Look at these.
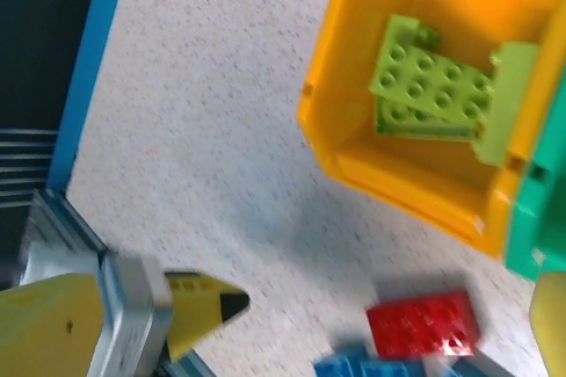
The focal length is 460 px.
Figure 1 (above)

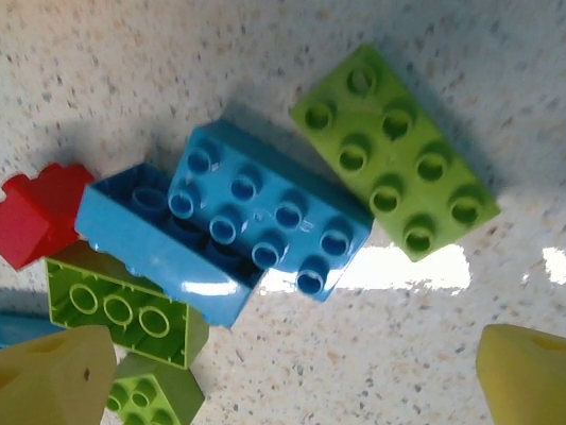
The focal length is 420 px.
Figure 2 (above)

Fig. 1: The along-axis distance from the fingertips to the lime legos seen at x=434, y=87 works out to 16.8 centimeters.
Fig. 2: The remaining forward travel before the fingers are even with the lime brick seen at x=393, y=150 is 4.8 centimeters.
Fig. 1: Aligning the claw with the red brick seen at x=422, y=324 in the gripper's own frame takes 6.7 centimeters right and 15.5 centimeters down.
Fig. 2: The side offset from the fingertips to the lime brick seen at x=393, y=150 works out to 3.0 centimeters right.
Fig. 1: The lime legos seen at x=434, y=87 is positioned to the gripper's right.
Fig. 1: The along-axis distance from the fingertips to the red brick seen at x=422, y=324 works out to 12.3 centimeters.
